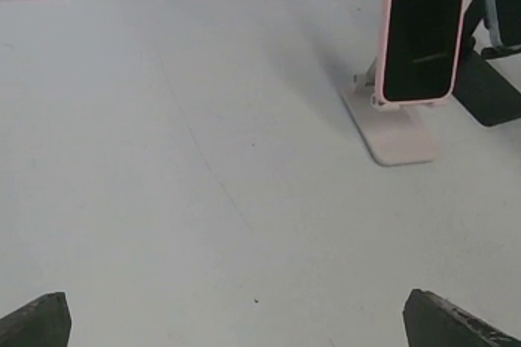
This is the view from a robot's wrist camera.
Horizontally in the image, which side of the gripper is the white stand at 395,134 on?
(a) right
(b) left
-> a
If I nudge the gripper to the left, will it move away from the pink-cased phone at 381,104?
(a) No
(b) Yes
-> b
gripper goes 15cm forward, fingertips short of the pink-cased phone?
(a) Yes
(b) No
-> a
